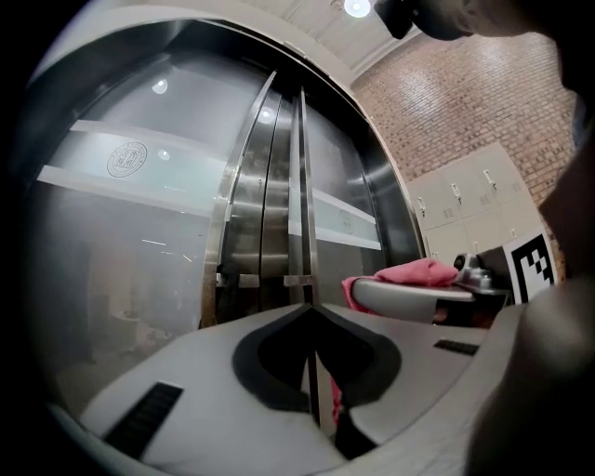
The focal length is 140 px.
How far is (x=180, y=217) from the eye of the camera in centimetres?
27.2

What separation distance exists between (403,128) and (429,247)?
1.626 meters

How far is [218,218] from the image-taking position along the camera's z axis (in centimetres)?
24.4

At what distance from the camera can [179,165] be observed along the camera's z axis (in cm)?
28.7

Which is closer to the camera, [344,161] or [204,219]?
[204,219]

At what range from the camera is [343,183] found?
789 mm

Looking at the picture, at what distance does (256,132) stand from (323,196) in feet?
1.305

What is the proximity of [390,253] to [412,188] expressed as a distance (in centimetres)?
58.8

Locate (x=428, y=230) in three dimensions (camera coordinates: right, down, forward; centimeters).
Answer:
(91.2, -4.6, 81.3)

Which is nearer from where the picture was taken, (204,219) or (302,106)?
(204,219)

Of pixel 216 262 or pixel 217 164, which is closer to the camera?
pixel 216 262

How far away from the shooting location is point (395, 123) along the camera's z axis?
138.8cm

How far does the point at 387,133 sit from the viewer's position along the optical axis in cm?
149.3

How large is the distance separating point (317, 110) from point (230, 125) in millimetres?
945

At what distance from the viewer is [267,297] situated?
33.5cm

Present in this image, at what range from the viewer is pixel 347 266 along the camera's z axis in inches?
23.52

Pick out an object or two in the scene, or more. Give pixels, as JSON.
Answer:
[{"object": "brick wall", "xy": [464, 102]}]

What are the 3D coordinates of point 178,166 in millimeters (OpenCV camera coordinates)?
(-337, -189, 283)
